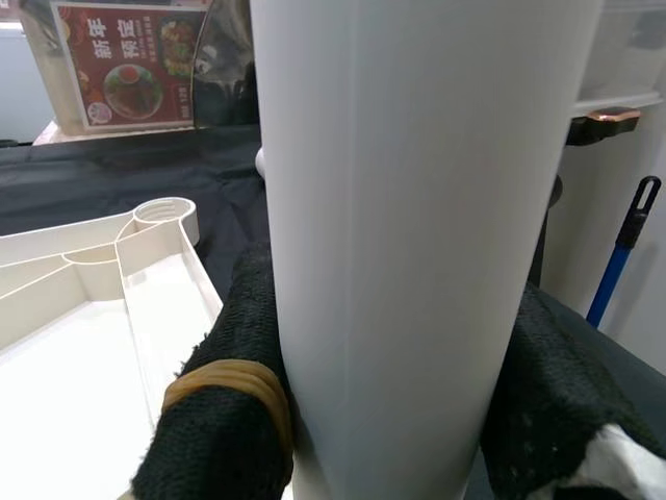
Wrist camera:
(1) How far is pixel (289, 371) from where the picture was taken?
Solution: Approx. 6.1 centimeters.
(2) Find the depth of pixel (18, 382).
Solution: Approx. 24.2 centimeters.
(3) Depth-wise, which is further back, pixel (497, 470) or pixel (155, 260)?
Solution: Pixel (155, 260).
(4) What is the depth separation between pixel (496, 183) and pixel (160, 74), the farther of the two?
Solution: Approx. 64.6 centimeters.
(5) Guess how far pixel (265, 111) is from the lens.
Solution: Approx. 6.2 centimeters.
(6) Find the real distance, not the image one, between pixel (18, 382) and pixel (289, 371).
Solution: Approx. 26.0 centimeters.
